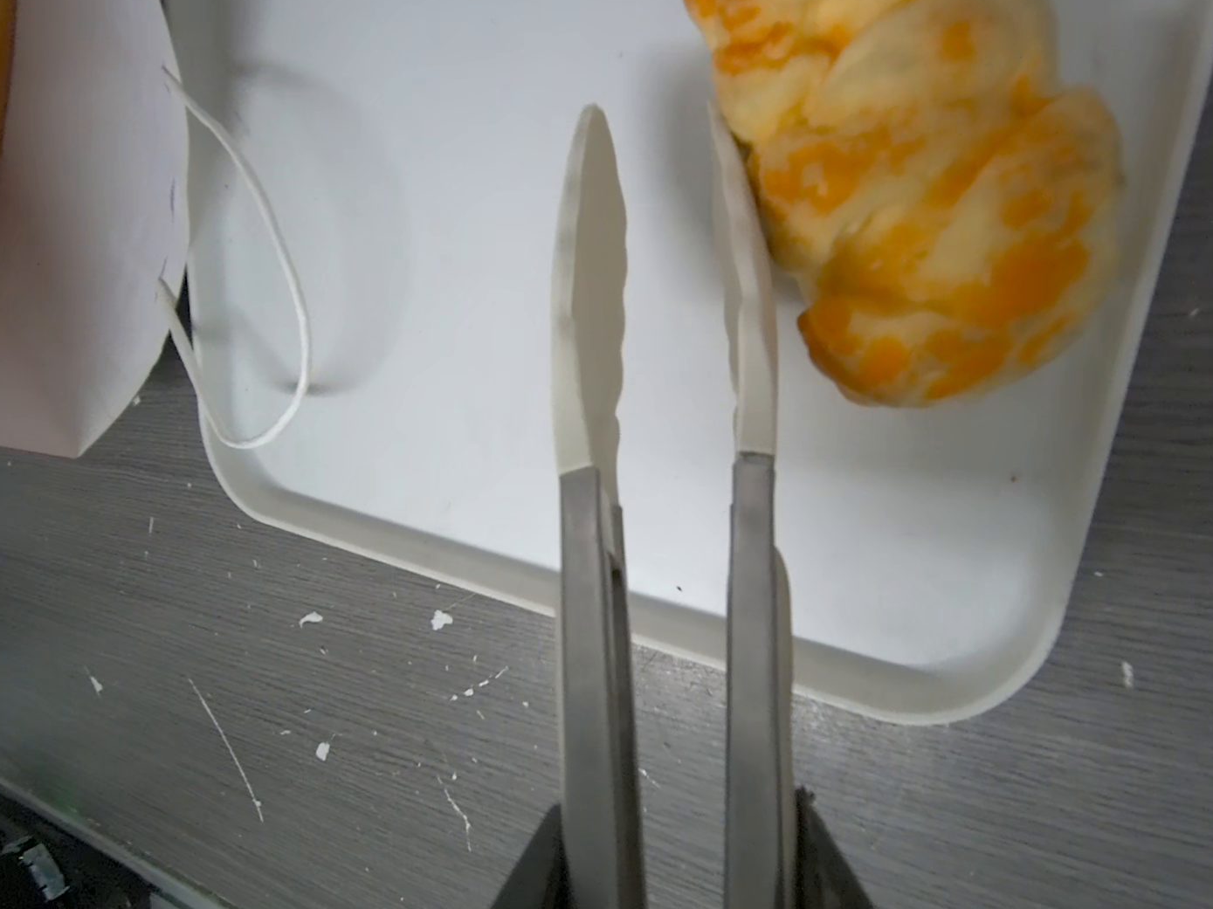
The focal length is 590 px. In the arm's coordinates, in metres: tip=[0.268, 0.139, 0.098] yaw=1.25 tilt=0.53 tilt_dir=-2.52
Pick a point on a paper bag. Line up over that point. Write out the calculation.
Paper bag: at (93, 211)
Where the gripper would land: (675, 832)
Error right in the picture: about -0.311 m
Error up in the picture: about 0.140 m
Picture right, in the arm's axes = (cos(yaw), sin(yaw)) = (cos(1.25), sin(1.25)) = (0.315, 0.949)
Picture up, in the arm's axes = (-sin(yaw), cos(yaw)) = (-0.949, 0.315)
Move = error right * picture right + error up * picture up = -0.311 * (0.315, 0.949) + 0.140 * (-0.949, 0.315) = (-0.231, -0.251) m
Goal = tip + move = (0.268, 0.139) + (-0.231, -0.251) = (0.037, -0.112) m
Distance to move = sqrt((-0.231)^2 + (-0.251)^2) = 0.341 m
Lined up to begin with (within 0.02 m)? 0.341 >= 0.02, so no
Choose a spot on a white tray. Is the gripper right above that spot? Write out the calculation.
White tray: at (402, 87)
Where the gripper would land: (675, 832)
Error right in the picture: about -0.130 m
Error up in the picture: about 0.155 m
Picture right, in the arm's axes = (cos(yaw), sin(yaw)) = (cos(1.25), sin(1.25)) = (0.315, 0.949)
Picture up, in the arm's axes = (-sin(yaw), cos(yaw)) = (-0.949, 0.315)
Move = error right * picture right + error up * picture up = -0.130 * (0.315, 0.949) + 0.155 * (-0.949, 0.315) = (-0.188, -0.075) m
Goal = tip + move = (0.268, 0.139) + (-0.188, -0.075) = (0.080, 0.064) m
Distance to move = sqrt((-0.188)^2 + (-0.075)^2) = 0.202 m
Lined up (within 0.02 m)? 0.202 >= 0.02, so no
